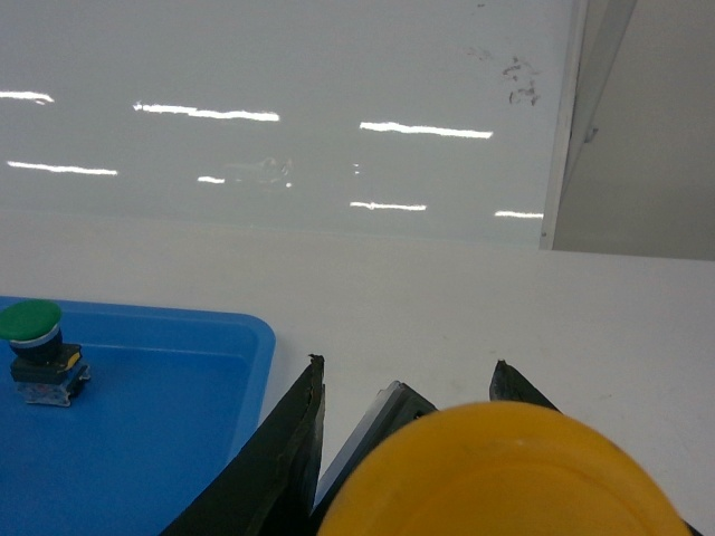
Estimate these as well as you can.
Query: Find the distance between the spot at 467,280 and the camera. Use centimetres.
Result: Close to 54 centimeters.
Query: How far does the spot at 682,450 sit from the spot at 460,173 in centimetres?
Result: Just about 39 centimeters.
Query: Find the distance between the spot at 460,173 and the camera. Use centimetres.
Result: 60 centimeters.
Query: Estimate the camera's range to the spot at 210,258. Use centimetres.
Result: I'd estimate 52 centimeters.
